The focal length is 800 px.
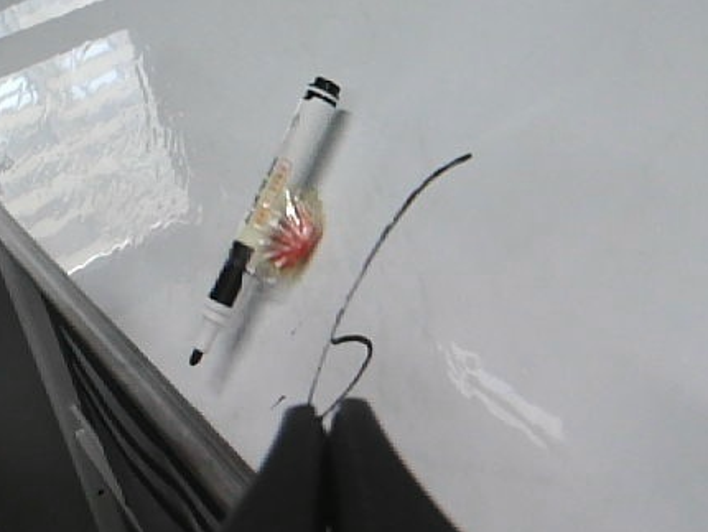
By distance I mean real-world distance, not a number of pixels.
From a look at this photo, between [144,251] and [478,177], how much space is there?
0.233 metres

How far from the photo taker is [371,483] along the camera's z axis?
89 mm

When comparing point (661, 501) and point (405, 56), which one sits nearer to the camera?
point (661, 501)

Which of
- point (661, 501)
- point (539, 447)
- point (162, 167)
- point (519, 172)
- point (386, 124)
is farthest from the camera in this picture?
point (162, 167)

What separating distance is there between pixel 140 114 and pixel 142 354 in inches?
6.48

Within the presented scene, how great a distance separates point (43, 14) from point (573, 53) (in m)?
0.539

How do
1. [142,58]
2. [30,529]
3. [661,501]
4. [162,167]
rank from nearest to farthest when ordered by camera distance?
[661,501]
[162,167]
[142,58]
[30,529]

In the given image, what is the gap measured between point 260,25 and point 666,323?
27.8 cm

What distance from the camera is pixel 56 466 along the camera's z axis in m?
1.169

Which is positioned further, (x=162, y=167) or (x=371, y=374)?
(x=162, y=167)

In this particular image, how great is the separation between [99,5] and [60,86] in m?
0.070

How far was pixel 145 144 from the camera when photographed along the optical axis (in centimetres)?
49.1

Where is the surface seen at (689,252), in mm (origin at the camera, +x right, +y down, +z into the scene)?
(96, -4, 235)

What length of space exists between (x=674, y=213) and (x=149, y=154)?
13.04 inches

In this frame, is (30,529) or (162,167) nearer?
(162,167)

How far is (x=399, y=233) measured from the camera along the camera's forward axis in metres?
0.317

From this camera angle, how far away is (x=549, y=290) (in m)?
0.265

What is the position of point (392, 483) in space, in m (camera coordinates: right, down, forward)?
(0.004, 0.024, 0.089)

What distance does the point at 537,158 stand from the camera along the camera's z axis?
28.0cm

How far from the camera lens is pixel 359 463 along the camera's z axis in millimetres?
93

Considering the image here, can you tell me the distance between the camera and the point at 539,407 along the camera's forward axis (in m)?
0.257

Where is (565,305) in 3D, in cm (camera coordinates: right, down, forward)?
(6.7, 1.2, 26.0)

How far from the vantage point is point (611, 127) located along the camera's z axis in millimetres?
262
